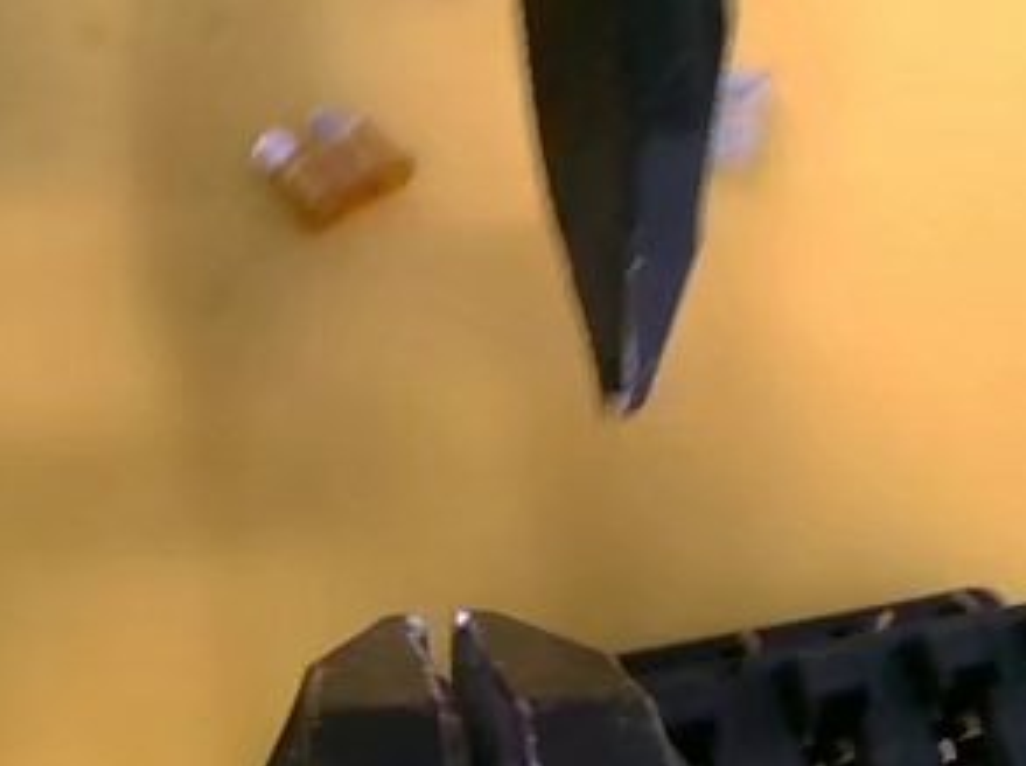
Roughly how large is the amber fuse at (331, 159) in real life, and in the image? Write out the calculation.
True size ≈ 1.9 cm
Edges: (274, 190), (382, 132)
Apparent size = √((382 - 274)² + (190 - 132)²) = 123 px
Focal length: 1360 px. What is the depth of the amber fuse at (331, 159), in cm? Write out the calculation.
Distance from the camera = focal length · true size / apparent size = 1360 · 1.9 / 123 = 21.0 cm
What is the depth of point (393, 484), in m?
0.19
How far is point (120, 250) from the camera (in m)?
0.20
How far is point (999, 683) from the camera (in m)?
0.15
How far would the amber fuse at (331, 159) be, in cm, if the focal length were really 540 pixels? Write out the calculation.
Distance from the camera = focal length · true size / apparent size = 540 · 1.9 / 123 = 8.3 cm
